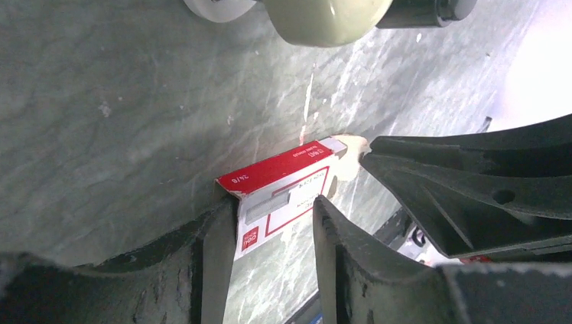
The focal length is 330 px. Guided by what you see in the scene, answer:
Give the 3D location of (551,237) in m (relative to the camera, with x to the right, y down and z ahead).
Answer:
(0.117, 0.033, 0.143)

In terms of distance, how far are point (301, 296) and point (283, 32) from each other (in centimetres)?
26.4

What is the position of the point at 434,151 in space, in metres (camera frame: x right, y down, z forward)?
(0.086, -0.006, 0.189)

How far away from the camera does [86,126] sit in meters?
0.09

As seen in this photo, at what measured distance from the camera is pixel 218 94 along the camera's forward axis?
11.8cm

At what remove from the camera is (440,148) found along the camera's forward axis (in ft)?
0.61

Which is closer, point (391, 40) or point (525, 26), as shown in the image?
point (391, 40)

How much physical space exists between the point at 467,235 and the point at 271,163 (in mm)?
120

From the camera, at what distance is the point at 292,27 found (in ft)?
0.22

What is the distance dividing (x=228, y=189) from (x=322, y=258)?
49mm

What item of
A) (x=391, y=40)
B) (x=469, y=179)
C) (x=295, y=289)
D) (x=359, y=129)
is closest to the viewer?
(x=469, y=179)

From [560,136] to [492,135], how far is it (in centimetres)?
3.0

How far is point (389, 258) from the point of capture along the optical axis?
0.250 ft

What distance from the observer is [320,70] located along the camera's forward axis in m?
0.16

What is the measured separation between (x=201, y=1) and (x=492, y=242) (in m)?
0.18

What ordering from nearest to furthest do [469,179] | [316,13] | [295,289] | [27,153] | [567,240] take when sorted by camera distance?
[316,13] < [27,153] < [567,240] < [469,179] < [295,289]

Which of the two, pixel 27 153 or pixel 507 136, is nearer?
pixel 27 153

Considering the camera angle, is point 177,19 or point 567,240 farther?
point 567,240

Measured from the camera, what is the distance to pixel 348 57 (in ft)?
0.56

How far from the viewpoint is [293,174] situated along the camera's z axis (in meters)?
0.15

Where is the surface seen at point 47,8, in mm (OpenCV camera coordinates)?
(-52, -34, 71)

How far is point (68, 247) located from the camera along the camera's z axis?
0.332ft

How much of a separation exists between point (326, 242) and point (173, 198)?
2.45 inches
